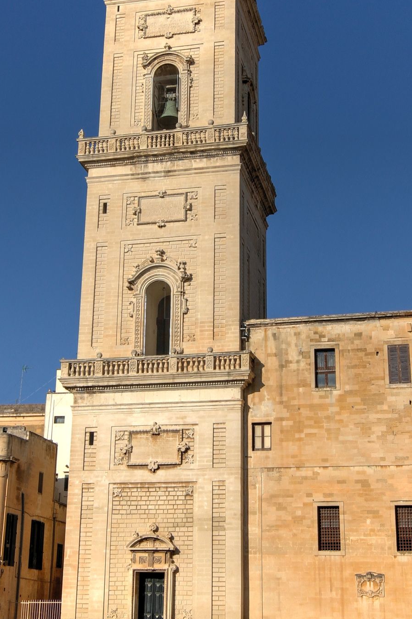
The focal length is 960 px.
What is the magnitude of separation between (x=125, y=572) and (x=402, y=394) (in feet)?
37.7

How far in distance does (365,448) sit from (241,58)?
665 inches

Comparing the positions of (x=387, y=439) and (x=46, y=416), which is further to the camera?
(x=46, y=416)

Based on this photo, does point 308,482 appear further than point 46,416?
No

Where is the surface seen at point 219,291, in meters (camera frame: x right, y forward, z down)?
(0.48, 35.60, -0.67)

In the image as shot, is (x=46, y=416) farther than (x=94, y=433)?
Yes

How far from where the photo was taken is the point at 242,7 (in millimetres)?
40990

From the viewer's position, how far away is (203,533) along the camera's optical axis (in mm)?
33399

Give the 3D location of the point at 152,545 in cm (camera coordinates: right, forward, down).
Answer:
(-187, 3364, 817)

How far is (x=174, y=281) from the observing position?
36095 mm

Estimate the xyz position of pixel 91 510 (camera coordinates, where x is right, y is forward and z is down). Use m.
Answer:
(-4.08, 34.54, 7.17)

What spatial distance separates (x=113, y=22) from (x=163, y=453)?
60.4 ft

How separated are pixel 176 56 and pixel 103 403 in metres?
14.5

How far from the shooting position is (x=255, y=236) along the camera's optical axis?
4005 centimetres

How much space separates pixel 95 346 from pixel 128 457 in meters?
4.41

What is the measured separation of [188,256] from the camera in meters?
36.2

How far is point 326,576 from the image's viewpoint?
109ft

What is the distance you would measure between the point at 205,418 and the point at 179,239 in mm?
6885

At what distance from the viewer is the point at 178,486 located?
34.1m

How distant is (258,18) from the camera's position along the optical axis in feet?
144

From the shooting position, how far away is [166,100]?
39.6 metres
